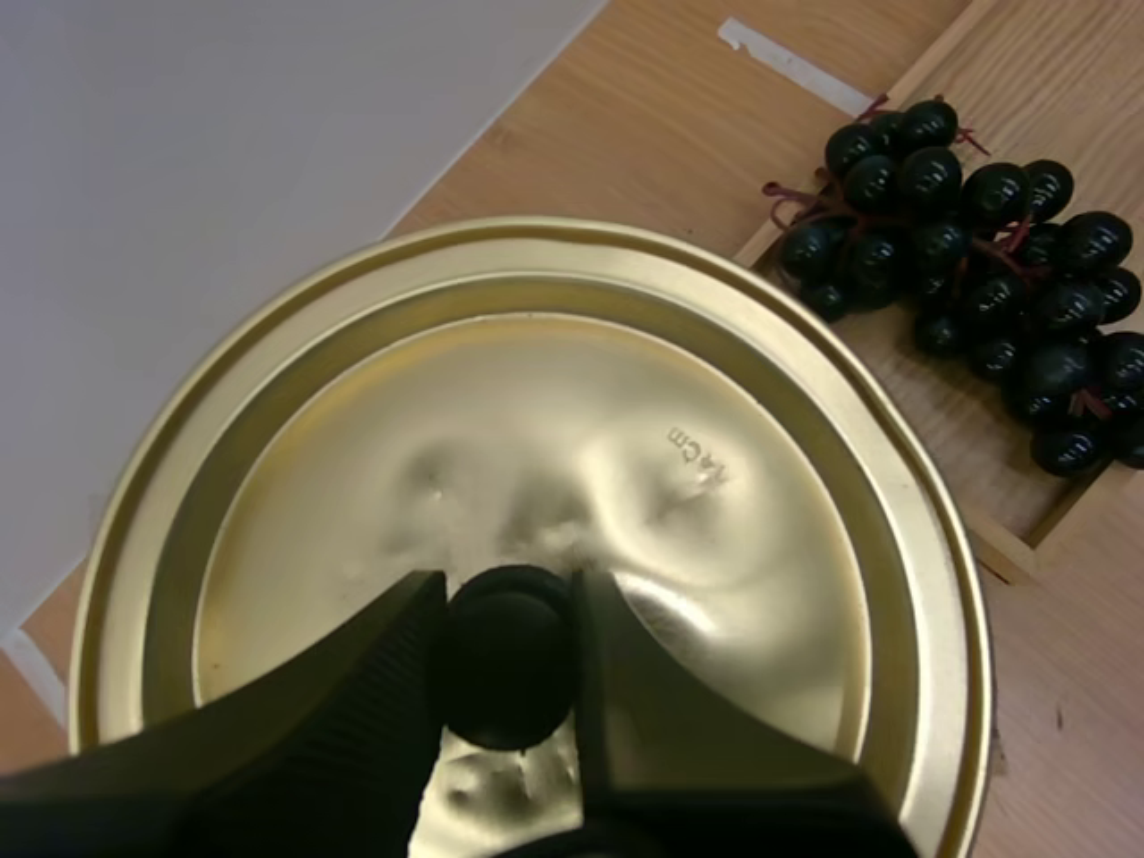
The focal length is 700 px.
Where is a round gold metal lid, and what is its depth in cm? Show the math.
Position in the image: (555, 394)
Edge pixels: (134, 460), (972, 566)
Span in the image = sqrt((972 - 134)**2 + (566 - 460)**2) = 845 px
True span ~ 16.1 cm
Depth = focal length * true span / span in the image = 700 * 16.1 / 845 = 13.3 cm
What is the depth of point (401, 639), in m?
0.10
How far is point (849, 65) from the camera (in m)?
0.32
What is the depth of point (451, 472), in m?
0.14
